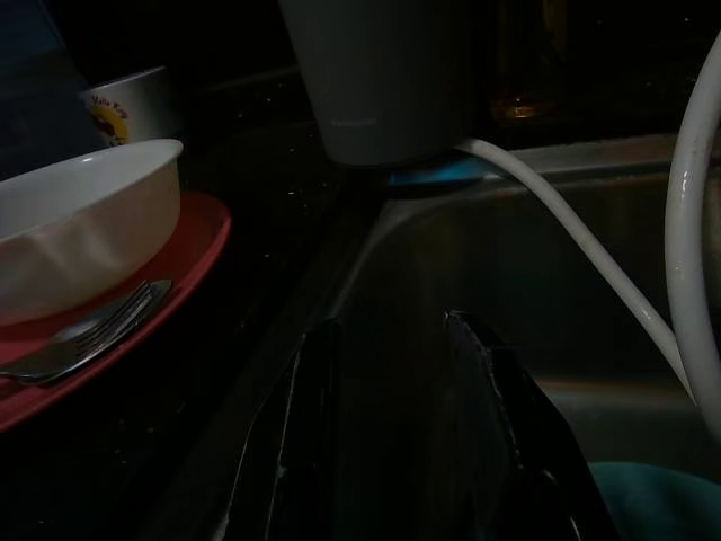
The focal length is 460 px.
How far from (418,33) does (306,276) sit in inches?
5.77

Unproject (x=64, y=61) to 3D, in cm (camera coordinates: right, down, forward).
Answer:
(-26.5, -17.6, 41.1)

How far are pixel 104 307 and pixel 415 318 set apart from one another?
6.85 inches

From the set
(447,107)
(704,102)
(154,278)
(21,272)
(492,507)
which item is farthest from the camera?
(447,107)

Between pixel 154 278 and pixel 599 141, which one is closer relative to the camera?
pixel 154 278

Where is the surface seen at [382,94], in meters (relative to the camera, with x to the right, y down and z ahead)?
(0.013, -0.096, 0.267)

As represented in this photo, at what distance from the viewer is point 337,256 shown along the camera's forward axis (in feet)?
0.814

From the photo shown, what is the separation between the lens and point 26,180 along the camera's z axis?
0.281m

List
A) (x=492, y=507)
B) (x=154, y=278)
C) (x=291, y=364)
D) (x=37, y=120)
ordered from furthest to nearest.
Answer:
(x=37, y=120) > (x=154, y=278) > (x=291, y=364) > (x=492, y=507)

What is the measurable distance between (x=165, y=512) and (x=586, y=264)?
0.259 metres

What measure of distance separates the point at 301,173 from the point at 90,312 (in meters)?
0.165

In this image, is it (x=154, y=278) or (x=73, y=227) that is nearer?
(x=73, y=227)

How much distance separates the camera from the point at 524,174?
0.279 m

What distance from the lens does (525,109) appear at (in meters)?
0.305

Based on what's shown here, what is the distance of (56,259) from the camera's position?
177 mm

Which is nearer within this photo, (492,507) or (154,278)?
(492,507)

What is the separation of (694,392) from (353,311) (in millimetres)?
143

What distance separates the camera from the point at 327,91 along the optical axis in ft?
0.929

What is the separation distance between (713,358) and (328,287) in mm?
155

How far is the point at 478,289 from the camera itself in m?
0.306

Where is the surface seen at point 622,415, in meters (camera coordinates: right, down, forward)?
(0.182, 0.109, 0.314)

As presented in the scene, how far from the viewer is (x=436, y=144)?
11.14 inches

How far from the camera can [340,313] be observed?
22.4 centimetres
